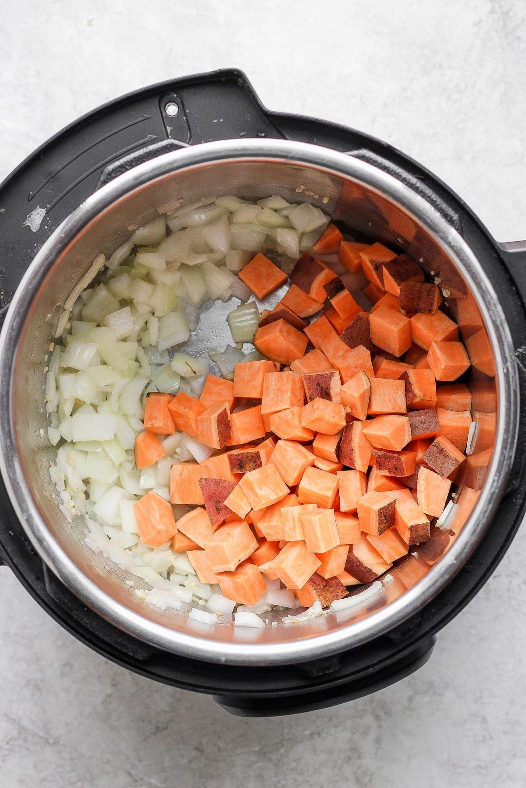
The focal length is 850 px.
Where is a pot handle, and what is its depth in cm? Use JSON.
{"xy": [329, 692], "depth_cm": 37.3}
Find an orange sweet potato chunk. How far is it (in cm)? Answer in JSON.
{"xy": [154, 519], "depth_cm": 41.1}
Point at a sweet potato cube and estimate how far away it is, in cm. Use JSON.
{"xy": [292, 565], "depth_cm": 39.3}
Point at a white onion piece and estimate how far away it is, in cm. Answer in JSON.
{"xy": [358, 597], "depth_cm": 38.9}
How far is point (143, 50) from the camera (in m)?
0.444
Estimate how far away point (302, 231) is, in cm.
41.0
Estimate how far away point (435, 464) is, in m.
0.391
